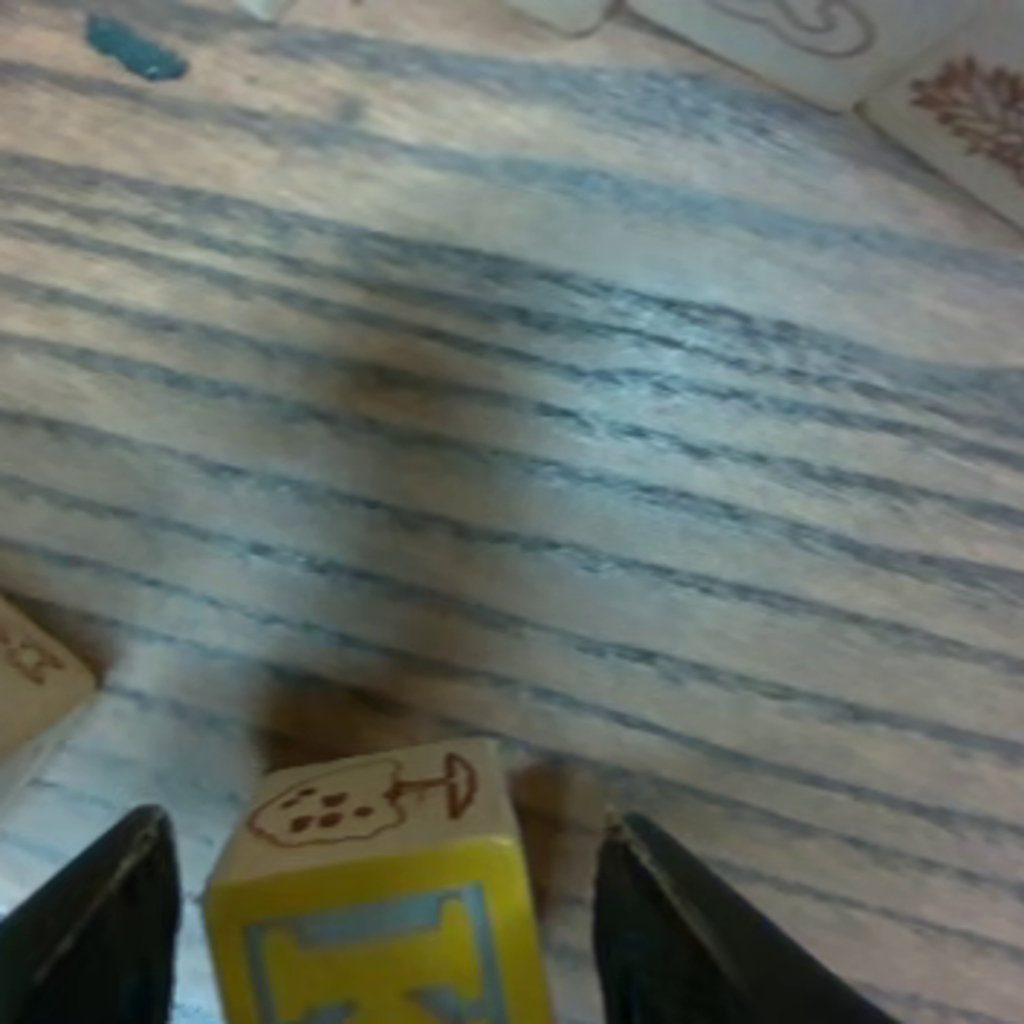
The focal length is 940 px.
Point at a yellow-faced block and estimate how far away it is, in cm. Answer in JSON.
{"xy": [368, 898], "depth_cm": 8.3}
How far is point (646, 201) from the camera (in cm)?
10.9
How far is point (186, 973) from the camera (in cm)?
11.7
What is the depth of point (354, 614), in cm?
11.3
